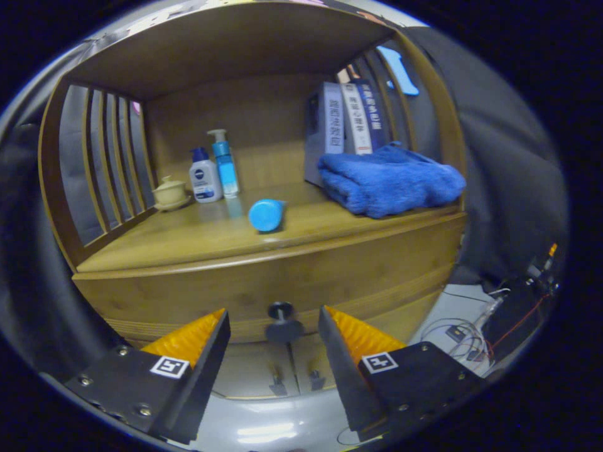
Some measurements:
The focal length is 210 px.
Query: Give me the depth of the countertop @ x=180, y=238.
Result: About 8.4 in.
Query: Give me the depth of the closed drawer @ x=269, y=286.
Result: About 7.2 in.
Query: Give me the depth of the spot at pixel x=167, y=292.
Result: About 6.3 in.
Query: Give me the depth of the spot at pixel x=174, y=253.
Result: About 6.9 in.
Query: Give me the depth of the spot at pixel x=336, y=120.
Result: About 13.1 in.
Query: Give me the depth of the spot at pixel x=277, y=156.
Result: About 19.3 in.
